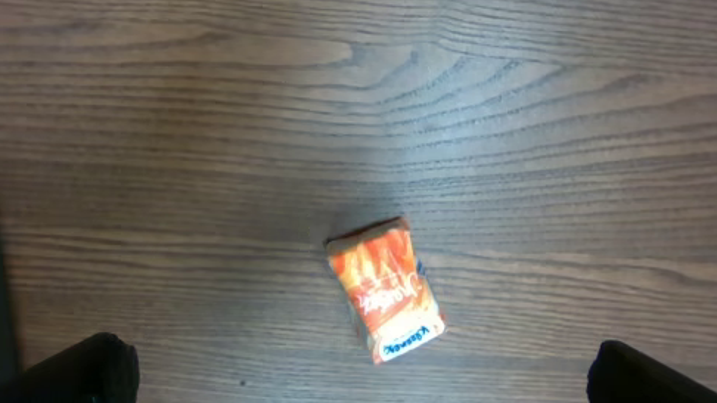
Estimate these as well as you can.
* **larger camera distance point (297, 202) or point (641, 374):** Point (297, 202)
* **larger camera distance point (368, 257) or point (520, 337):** Point (520, 337)
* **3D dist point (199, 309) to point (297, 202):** 93 mm
